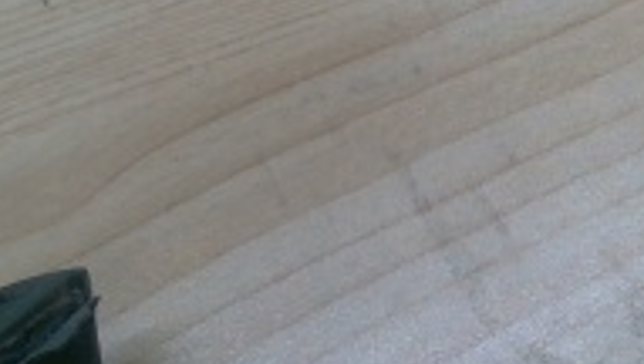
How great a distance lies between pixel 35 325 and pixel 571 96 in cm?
8.8

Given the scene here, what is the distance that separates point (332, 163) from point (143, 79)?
0.120ft

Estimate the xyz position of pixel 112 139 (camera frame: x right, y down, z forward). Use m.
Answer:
(-0.033, -0.007, 0.122)

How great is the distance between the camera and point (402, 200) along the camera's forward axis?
0.367 feet

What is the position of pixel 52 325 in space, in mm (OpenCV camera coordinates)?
(-28, 15, 77)

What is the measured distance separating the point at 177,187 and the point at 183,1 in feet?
0.128

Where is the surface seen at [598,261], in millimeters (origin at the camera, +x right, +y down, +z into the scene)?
(41, 12, 104)

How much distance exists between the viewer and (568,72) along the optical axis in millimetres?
122

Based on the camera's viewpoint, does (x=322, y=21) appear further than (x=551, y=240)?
Yes

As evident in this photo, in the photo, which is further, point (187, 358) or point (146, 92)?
point (146, 92)

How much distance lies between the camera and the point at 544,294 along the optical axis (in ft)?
0.334

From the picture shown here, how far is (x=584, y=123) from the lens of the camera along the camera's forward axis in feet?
0.383

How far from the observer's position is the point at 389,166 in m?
0.115

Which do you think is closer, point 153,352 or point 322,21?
point 153,352

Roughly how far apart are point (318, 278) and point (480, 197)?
2.8cm

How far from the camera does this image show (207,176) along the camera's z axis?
117mm

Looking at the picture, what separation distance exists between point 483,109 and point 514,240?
0.024m

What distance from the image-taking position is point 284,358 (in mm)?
100

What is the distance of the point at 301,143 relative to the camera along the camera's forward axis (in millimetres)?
119

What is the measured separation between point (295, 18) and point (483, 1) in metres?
0.034

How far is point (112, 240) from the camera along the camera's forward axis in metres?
0.113
